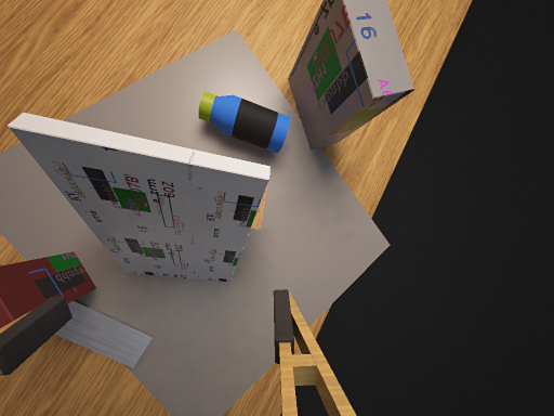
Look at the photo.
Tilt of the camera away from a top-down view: 14°
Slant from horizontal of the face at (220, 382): 0°
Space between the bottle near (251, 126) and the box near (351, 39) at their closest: 27 mm
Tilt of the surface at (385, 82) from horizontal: 0°
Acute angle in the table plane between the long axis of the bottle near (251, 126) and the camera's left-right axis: 15°
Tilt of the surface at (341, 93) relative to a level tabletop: 90°
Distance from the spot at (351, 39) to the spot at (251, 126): 117 mm
